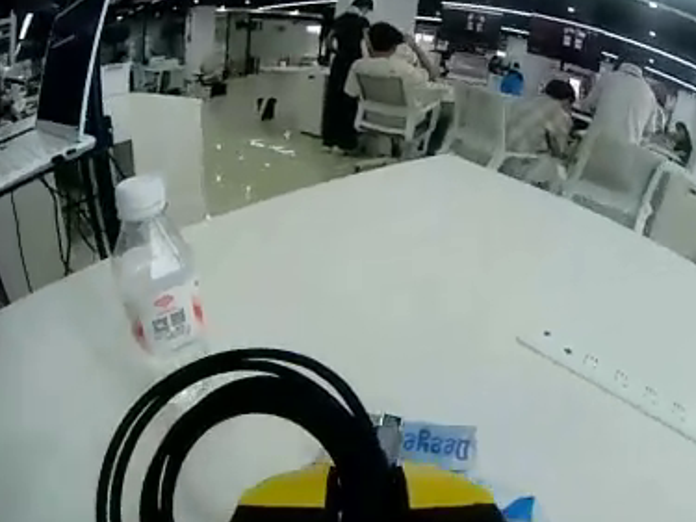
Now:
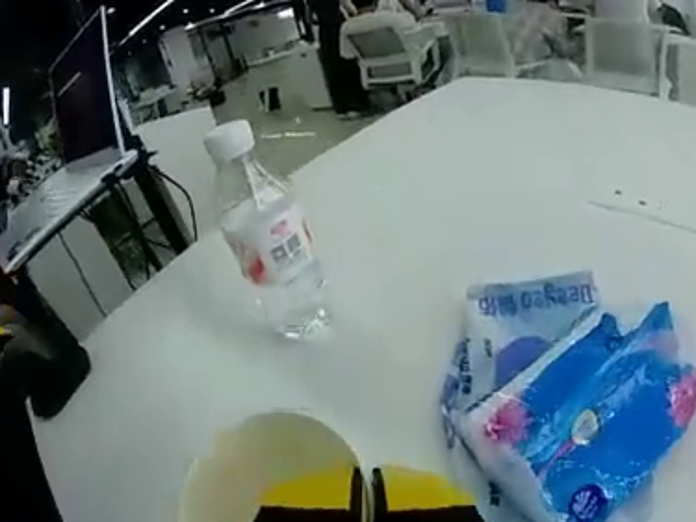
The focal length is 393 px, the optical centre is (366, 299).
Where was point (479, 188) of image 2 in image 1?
[406, 290]
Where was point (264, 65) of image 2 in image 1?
[272, 74]
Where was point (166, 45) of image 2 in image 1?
[192, 19]
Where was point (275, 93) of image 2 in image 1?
[272, 104]
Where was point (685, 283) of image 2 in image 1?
[577, 454]
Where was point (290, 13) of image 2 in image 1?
[317, 30]
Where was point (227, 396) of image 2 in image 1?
[91, 435]
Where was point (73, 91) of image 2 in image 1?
[62, 52]
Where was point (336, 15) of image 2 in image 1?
[354, 50]
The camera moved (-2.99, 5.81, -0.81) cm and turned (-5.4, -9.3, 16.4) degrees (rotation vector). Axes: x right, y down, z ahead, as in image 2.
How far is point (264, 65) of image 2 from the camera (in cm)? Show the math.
Match in image 1: (272, 74)
Lens distortion: too large to triangulate
Depth: about 418.8 cm
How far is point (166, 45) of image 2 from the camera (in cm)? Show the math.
Match in image 1: (192, 19)
Lens distortion: too large to triangulate
Depth: about 412.7 cm
